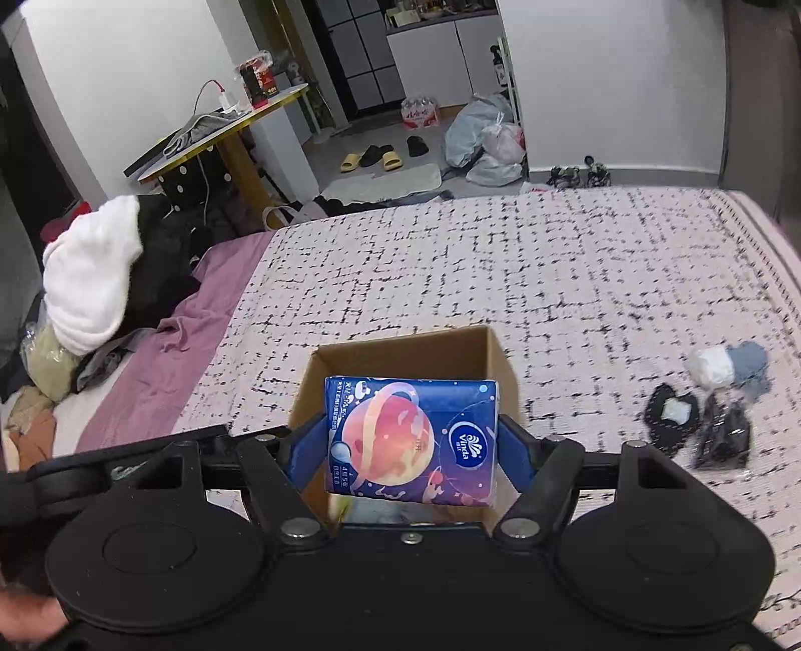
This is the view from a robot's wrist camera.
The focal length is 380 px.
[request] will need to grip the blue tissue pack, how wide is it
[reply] 2.2 in
